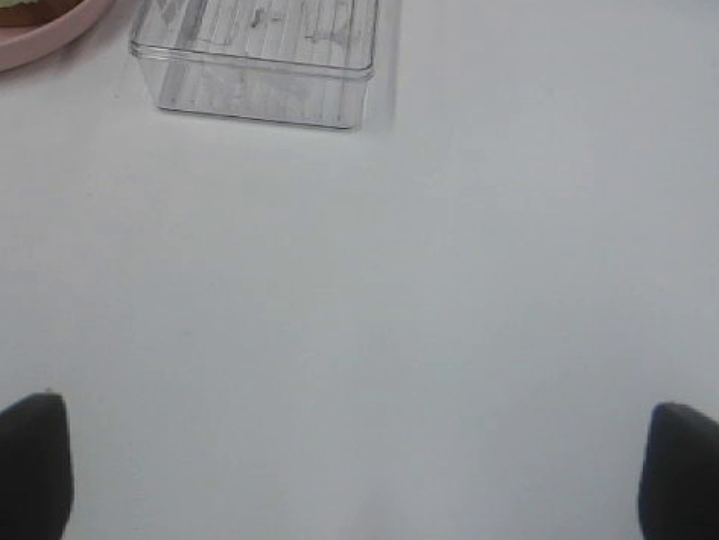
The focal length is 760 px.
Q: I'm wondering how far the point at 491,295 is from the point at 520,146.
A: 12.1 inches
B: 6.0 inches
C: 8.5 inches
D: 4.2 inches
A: D
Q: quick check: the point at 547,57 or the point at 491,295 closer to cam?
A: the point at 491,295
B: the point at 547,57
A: A
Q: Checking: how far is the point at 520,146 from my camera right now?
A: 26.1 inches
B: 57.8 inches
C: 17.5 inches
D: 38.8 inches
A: C
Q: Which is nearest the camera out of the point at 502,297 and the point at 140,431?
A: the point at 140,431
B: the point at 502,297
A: A
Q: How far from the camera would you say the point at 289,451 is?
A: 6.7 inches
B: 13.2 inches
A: B
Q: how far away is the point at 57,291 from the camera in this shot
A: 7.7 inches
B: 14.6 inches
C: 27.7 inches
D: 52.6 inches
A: B
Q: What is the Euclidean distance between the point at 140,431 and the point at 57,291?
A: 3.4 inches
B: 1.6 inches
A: A
